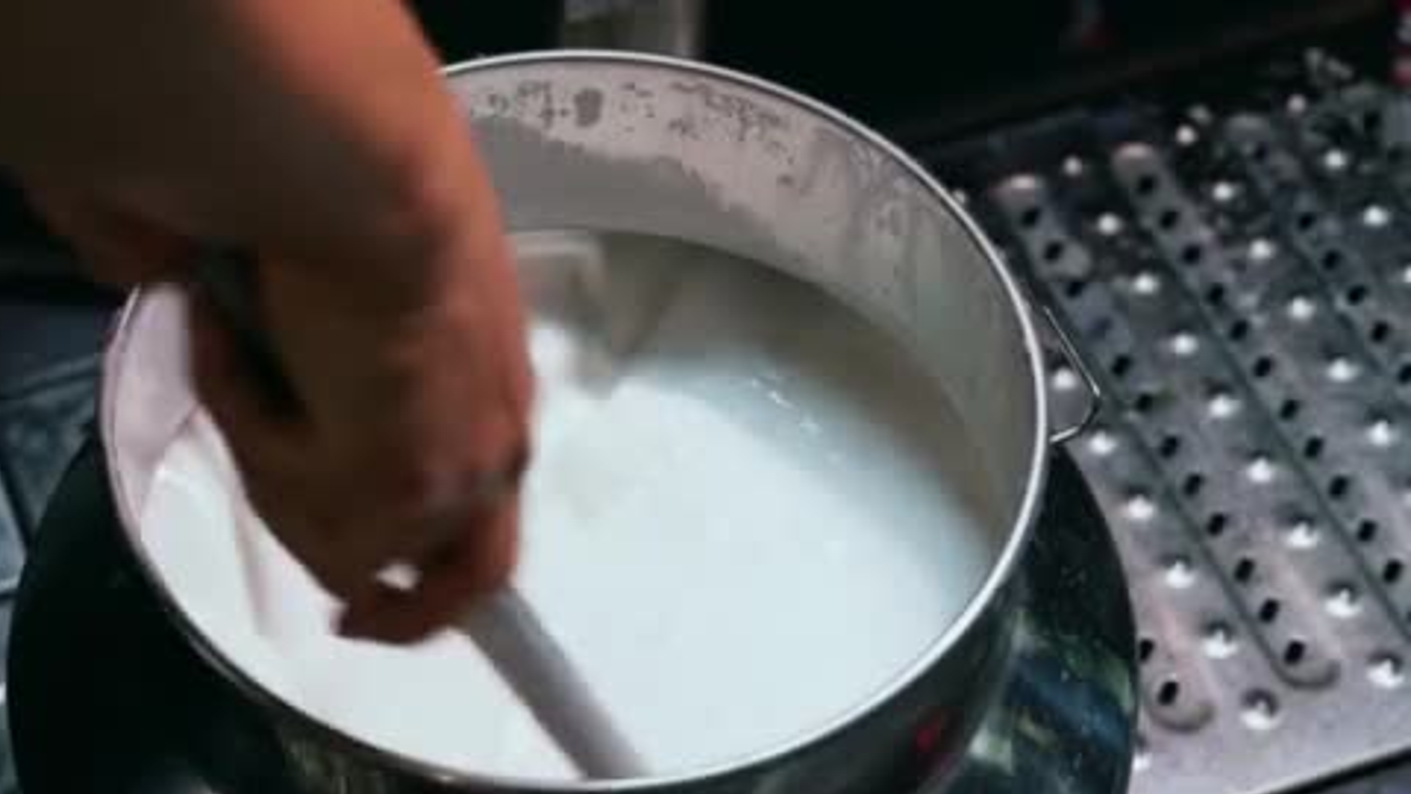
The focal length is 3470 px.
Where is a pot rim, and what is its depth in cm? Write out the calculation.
Position in the image: (689, 774)
Edges: (186, 633), (1042, 360)
Size in pixels = √((1042 - 186)² + (633 - 360)²) = 898 px
True size ≈ 21.4 cm
Distance from the camera = focal length × true size / size in pixels = 3470 × 21.4 / 898 = 82.7 cm
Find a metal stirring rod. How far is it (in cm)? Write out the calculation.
Position in the image: (480, 624)
Edges: (198, 266), (627, 777)
Size in pixels = √((627 - 198)² + (777 - 266)²) = 667 px
True size ≈ 16.7 cm
Distance from the camera = focal length × true size / size in pixels = 3470 × 16.7 / 667 = 86.9 cm
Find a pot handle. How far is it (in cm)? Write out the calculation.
Position in the image: (1077, 372)
Edges: (1047, 307), (1083, 430)
Size in pixels = √((1083 - 1047)² + (430 - 307)²) = 128 px
True size ≈ 3.6 cm
Distance from the camera = focal length × true size / size in pixels = 3470 × 3.6 / 128 = 97.6 cm
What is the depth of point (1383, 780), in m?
1.130
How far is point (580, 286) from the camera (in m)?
1.068
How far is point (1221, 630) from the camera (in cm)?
115.6
